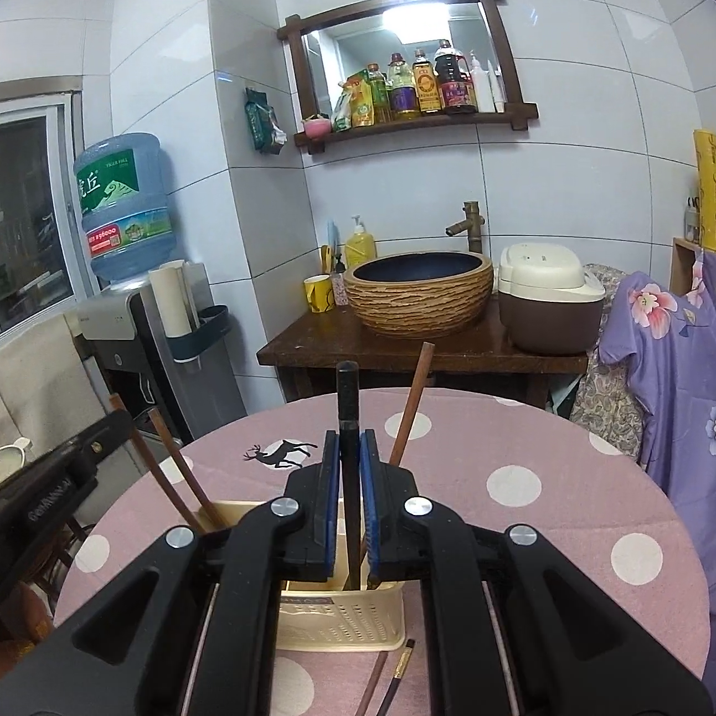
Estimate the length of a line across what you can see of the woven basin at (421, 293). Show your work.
Actual size ≈ 32.9 cm
Edges: (348, 296), (488, 296)
Size in pixels = 488 - 348 = 140 px
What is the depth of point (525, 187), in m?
0.85
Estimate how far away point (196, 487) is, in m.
0.21
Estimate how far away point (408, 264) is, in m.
0.97
